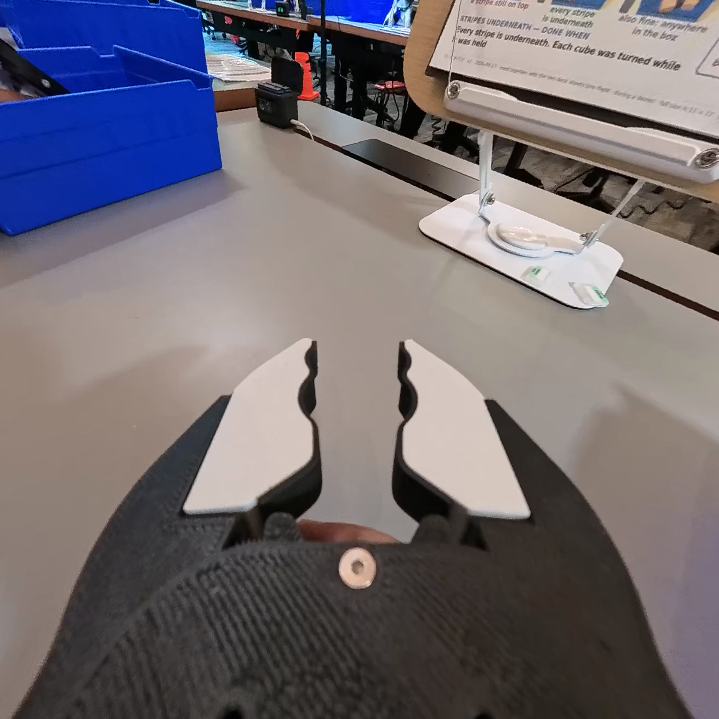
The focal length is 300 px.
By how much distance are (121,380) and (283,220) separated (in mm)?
258

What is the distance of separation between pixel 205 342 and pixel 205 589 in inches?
8.99

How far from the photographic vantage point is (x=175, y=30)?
558mm

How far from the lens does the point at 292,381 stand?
101mm

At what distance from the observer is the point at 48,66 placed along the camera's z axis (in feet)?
1.281

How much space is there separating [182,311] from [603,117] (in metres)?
0.367

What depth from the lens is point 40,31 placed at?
471mm

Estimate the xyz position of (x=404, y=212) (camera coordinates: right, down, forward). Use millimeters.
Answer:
(62, -203, 417)

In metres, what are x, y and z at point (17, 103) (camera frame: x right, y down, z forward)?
(-0.293, -0.219, 0.258)

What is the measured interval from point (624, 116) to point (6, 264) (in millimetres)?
532

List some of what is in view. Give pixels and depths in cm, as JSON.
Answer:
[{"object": "grey tabletop", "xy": [272, 272], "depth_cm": 30.9}]

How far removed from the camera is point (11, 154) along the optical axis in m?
0.273

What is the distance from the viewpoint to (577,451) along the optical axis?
0.214 metres

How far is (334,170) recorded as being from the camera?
48.6 cm

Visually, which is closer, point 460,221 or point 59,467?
point 59,467

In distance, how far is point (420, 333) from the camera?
27.4 cm

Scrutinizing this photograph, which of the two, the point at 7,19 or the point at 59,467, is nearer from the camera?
the point at 59,467

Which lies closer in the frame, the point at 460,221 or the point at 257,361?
the point at 257,361
